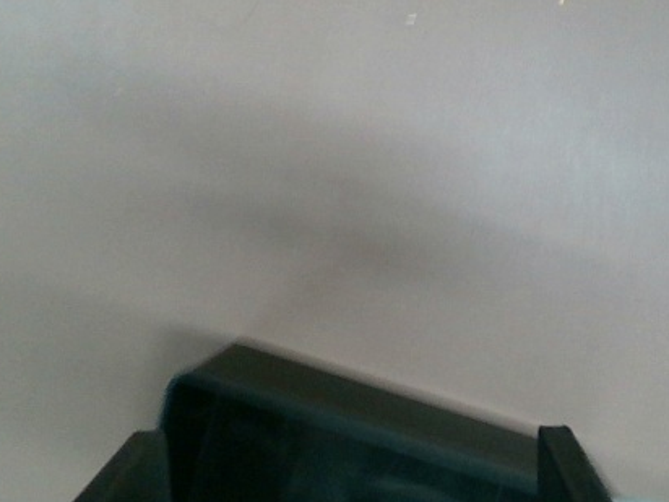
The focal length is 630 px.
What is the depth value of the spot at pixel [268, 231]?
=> 0.460 m.
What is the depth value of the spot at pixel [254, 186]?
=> 0.455 m.
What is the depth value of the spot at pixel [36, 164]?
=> 0.473 m.
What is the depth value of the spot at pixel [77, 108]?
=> 0.463 m.
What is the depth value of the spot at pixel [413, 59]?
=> 0.428 m.
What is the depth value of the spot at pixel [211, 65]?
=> 0.447 m.
